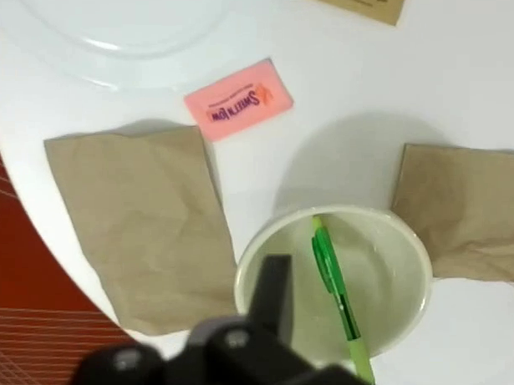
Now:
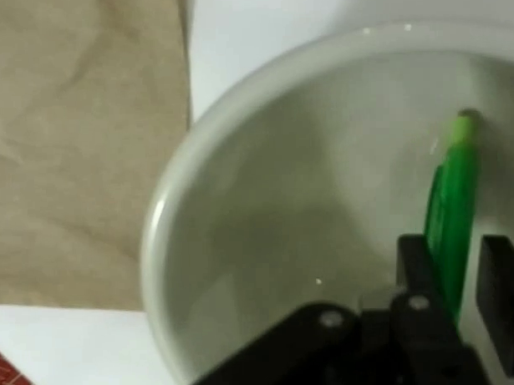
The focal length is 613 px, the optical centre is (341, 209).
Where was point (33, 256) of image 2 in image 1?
[176, 309]
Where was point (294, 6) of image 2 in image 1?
[260, 187]
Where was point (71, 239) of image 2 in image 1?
[190, 298]
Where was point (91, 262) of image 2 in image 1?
[201, 305]
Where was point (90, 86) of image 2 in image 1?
[187, 235]
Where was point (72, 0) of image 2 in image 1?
[174, 207]
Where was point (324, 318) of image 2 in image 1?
on the gripper
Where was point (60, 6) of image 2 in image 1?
[170, 210]
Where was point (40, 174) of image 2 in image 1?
[173, 275]
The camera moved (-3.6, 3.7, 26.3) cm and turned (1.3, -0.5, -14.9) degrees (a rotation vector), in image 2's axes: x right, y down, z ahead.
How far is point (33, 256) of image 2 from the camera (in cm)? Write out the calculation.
Same point in image 1: (176, 309)
Lens distortion: small
Corrected for the turn = (176, 309) rotated by (-1.3, 0.5, 14.9) degrees = (159, 278)
Disparity in x = 159 − 33 = 126 px
Pixels from centre = 159 − 341 = -182 px
Depth = (focal length × move right − pixels from centre × move ahead) ÷ disparity = (613 × (-3.6) − (-182) × 26.3) ÷ 126 = (-2206.8 − (-4786.6)) ÷ 126 = 2579.8 ÷ 126 = 20.5 cm
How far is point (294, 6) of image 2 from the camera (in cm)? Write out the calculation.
Same point in image 1: (260, 187)
Lens distortion: small
Corrected for the turn = (260, 187) rotated by (-1.3, 0.5, 14.9) degrees = (272, 181)
Disparity in y = 181 − 6 = 175 px
Pixels from centre = 181 − 209 = -28 px
Depth = (focal length × move down − pixels from centre × move ahead) ÷ disparity = (613 × 3.7 − (-28) × 26.3) ÷ 175 = (2268.1 − (-736.4)) ÷ 175 = 3004.5 ÷ 175 = 17.2 cm
